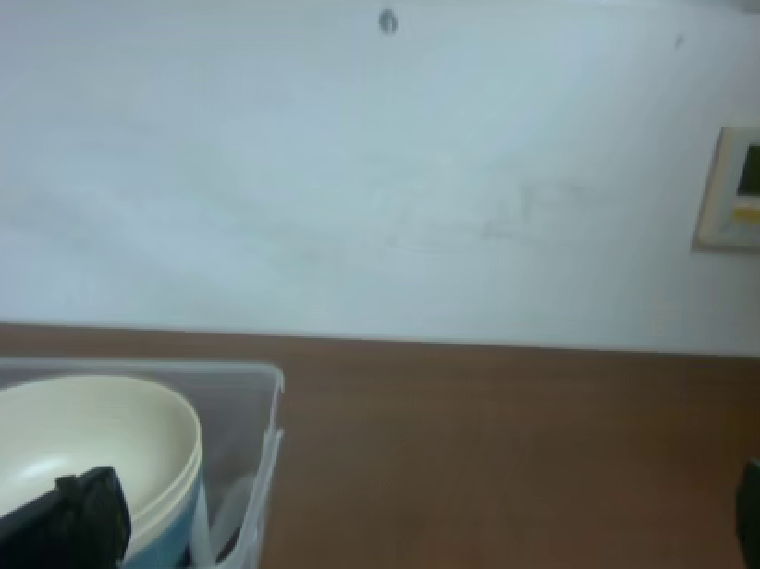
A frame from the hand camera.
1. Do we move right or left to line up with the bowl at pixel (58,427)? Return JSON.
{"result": "left"}
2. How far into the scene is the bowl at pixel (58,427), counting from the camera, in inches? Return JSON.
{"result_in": 15.9}
